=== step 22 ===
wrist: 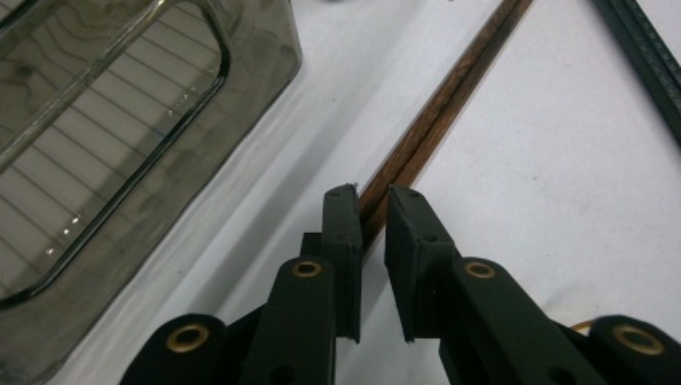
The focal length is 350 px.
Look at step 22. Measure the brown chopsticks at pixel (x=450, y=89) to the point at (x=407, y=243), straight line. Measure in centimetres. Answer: 8.3
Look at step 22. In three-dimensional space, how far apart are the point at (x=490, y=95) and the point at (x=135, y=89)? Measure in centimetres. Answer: 14.4
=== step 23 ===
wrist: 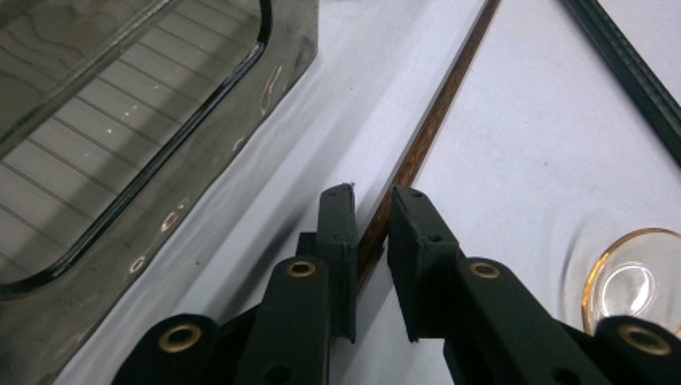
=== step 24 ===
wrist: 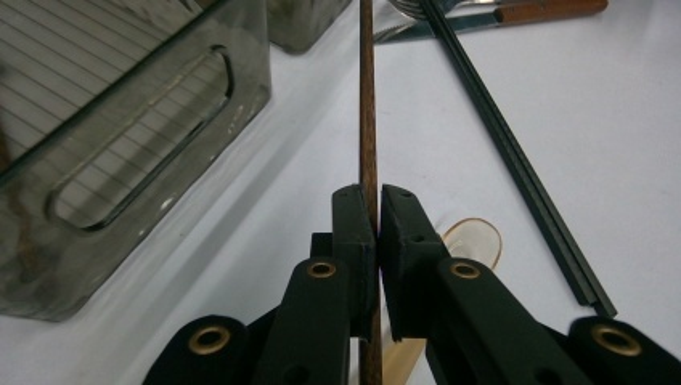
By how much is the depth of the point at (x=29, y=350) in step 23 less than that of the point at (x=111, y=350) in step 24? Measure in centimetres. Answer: 6.3
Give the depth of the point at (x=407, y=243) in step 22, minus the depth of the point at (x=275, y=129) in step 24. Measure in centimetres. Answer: -11.7
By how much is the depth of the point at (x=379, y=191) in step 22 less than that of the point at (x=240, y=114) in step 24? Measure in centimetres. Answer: 5.4
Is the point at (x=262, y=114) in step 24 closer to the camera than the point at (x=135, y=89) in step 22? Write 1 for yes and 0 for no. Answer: 0
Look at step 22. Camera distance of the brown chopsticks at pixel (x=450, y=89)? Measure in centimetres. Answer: 13.6
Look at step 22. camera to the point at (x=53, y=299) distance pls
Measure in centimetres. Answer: 9.2
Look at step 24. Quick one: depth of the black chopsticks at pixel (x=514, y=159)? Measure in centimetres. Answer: 20.2
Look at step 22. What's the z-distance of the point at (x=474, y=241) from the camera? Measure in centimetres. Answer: 11.7
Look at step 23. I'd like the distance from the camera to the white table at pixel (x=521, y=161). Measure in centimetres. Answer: 13.0
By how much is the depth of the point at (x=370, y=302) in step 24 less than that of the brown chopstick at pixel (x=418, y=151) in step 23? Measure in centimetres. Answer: 5.1
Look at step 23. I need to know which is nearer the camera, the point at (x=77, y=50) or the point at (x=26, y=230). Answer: point at (x=26, y=230)
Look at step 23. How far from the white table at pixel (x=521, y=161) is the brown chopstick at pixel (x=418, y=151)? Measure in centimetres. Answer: 3.9
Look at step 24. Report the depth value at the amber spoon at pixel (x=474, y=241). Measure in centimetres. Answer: 18.1
